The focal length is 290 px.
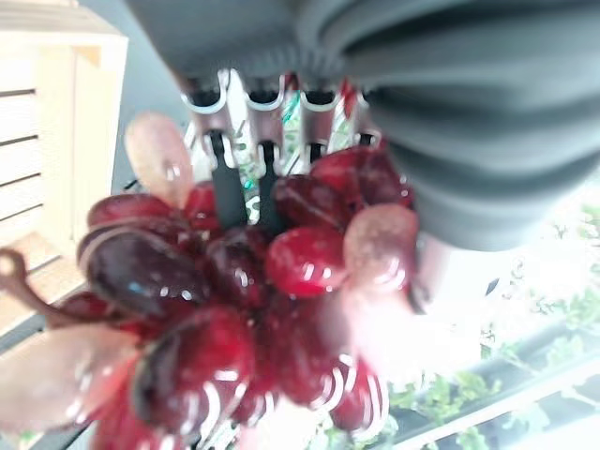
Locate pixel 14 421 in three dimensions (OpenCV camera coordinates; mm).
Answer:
(-72, 44, 71)

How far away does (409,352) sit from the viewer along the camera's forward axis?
0.093 metres

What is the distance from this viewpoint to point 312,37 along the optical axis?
0.061m

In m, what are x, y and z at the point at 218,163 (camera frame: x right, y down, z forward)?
(-0.037, -0.033, 0.125)

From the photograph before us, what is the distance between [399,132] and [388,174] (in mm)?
40

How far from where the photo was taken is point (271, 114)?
5.04 inches

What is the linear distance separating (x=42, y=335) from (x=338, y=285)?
86mm

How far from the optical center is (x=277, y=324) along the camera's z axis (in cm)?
9.6

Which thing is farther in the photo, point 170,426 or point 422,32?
point 170,426

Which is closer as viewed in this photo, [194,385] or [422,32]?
[422,32]

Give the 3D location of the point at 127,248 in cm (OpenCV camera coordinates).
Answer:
(-5.4, 0.2, 8.8)

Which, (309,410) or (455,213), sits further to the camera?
(309,410)

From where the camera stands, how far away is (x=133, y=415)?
0.253 ft

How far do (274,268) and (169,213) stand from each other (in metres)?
0.056

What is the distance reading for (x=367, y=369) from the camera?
0.097 metres

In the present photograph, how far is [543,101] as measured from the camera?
4.6 centimetres

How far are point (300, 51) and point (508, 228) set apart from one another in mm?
59

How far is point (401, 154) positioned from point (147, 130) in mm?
107

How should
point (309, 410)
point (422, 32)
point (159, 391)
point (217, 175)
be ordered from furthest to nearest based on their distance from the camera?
point (217, 175) → point (309, 410) → point (159, 391) → point (422, 32)

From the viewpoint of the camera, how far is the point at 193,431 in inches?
2.98

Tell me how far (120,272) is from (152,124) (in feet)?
0.228

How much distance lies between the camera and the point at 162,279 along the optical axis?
0.287 ft

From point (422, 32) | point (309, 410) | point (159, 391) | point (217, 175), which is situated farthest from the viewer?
point (217, 175)
